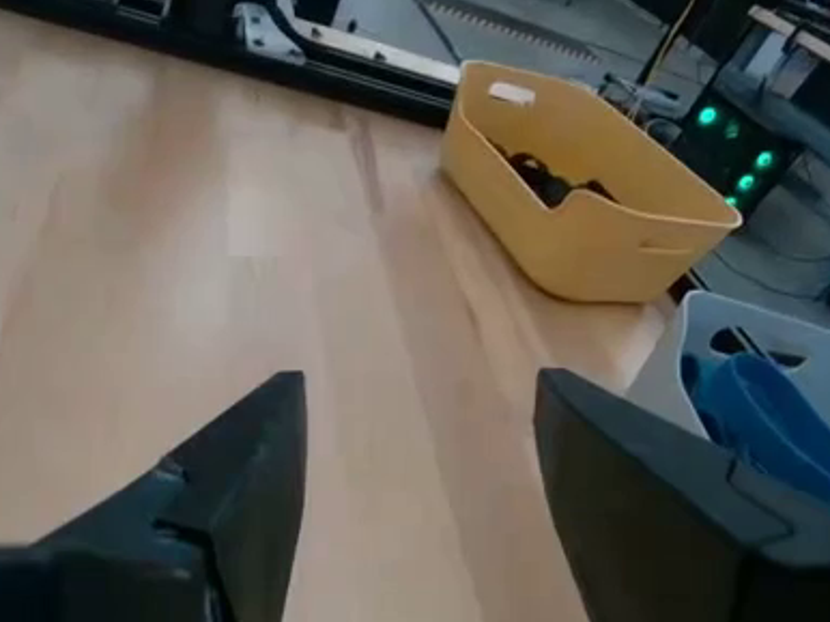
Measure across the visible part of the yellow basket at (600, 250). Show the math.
Real size ~ 20.6 cm
Opposite edges: (456, 93), (674, 279)
Size in the image = sqrt((674 - 456)**2 + (279 - 93)**2) = 287 px
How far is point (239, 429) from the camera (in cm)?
8.4
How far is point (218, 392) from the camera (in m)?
0.298
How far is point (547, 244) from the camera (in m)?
0.437
